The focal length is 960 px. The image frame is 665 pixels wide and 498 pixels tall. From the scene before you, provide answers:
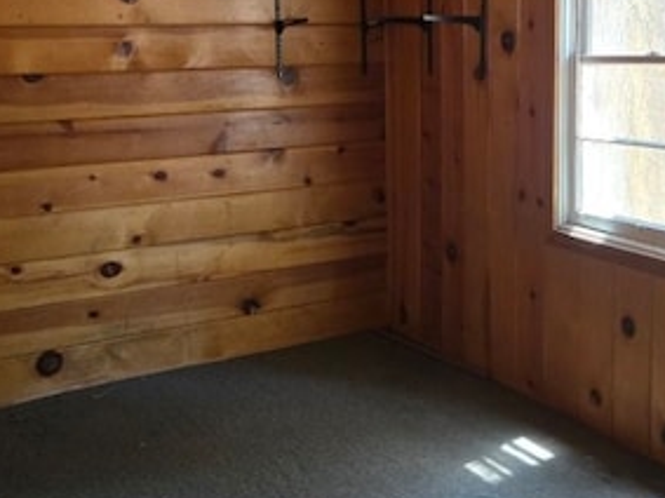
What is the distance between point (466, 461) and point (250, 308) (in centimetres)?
141

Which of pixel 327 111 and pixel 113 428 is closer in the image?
pixel 113 428

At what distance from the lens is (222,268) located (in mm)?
4165

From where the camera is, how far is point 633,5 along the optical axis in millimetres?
2966

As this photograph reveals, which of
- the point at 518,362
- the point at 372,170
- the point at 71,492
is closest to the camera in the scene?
the point at 71,492

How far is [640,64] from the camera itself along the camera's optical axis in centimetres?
296

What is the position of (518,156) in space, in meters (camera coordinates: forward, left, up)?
(3.52, -0.70, 0.35)

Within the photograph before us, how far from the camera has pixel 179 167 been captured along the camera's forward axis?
13.1ft

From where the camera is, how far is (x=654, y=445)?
10.1ft

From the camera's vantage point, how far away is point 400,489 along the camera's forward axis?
3.02 meters

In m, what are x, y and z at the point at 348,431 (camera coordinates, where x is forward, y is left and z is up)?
(3.46, -0.07, -0.63)

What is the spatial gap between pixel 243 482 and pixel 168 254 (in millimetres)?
1228

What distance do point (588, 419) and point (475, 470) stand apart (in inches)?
20.2

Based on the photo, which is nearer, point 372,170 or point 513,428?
point 513,428

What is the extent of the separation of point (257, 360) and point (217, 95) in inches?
45.0

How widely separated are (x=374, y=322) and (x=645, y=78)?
199 cm

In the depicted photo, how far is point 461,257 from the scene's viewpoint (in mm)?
3969

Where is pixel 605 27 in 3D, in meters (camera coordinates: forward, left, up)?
(3.09, -0.91, 0.74)

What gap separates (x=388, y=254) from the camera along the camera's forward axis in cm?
450

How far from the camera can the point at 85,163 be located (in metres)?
3.82

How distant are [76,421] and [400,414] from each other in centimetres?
118

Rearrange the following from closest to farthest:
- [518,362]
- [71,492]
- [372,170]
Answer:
[71,492], [518,362], [372,170]

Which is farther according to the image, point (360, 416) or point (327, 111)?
point (327, 111)
